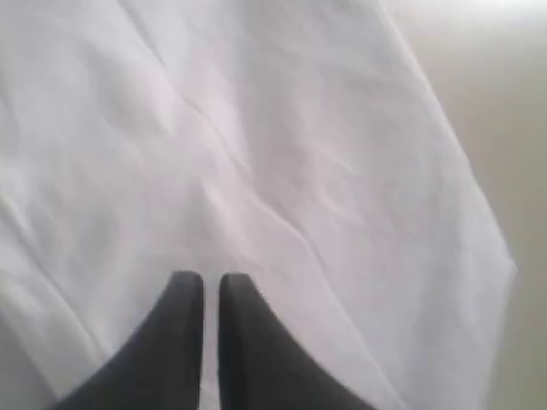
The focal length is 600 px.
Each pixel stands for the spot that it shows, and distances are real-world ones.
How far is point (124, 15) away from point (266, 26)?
0.064 metres

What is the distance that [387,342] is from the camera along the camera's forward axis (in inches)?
10.59

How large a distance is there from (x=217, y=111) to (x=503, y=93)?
0.198 metres

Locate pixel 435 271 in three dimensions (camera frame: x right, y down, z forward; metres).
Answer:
(0.076, 0.031, 0.296)

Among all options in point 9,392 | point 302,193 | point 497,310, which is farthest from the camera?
point 497,310

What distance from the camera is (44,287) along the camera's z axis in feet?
0.599

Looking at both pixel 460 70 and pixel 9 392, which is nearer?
pixel 9 392

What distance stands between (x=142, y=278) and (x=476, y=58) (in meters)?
0.235

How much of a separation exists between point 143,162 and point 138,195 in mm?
12

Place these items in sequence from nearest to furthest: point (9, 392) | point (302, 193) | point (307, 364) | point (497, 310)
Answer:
point (307, 364) < point (9, 392) < point (302, 193) < point (497, 310)

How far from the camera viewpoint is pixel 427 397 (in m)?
0.281

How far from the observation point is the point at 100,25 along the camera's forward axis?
20.5 cm

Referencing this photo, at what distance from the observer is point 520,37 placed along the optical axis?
0.375 m

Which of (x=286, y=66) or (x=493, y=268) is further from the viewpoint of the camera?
(x=493, y=268)

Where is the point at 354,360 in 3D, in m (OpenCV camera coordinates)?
(0.033, 0.064, 0.255)

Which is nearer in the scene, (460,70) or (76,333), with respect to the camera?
(76,333)

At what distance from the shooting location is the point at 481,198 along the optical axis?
328 mm

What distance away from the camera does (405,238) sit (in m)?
0.284

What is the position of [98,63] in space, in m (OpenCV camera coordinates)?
(-0.060, -0.049, 0.202)

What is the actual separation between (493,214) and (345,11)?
0.137 m

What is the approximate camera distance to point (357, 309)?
0.259 m

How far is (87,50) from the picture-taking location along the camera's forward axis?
200mm

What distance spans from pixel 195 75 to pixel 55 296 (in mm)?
96
